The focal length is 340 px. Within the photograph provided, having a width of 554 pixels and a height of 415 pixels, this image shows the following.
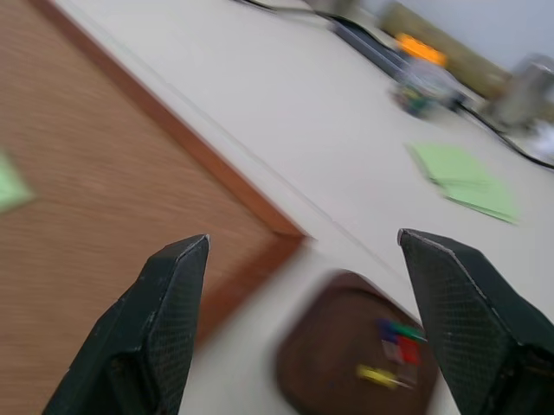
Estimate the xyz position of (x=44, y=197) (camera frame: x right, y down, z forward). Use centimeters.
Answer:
(-12.7, -0.6, 19.0)

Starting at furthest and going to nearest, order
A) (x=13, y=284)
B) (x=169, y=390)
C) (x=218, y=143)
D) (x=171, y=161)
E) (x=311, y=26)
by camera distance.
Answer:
(x=311, y=26) > (x=218, y=143) > (x=171, y=161) > (x=13, y=284) > (x=169, y=390)

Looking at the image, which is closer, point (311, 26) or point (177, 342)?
point (177, 342)

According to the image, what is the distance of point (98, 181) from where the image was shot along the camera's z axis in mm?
206

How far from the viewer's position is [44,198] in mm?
189

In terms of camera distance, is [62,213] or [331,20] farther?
[331,20]

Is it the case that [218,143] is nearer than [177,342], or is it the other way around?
[177,342]

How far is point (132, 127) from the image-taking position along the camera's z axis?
24.1cm

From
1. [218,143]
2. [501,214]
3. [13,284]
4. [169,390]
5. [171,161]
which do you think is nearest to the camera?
[169,390]

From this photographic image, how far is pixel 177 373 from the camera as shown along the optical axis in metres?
0.073

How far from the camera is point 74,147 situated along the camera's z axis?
215 millimetres

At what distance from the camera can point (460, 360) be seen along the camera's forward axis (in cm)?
7.2

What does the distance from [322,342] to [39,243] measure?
0.161 m

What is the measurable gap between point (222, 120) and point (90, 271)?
17.0 cm

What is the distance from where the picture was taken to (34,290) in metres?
0.160

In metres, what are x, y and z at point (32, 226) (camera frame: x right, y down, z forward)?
(-0.126, 0.010, 0.178)

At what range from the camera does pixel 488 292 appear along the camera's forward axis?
65 millimetres

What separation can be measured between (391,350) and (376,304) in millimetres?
28

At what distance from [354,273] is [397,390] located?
0.072m

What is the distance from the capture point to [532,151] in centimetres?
48.1

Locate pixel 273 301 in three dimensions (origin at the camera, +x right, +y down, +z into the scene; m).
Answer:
(0.001, 0.057, 0.208)

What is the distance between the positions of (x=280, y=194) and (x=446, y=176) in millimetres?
201

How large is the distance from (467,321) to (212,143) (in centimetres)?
23.1
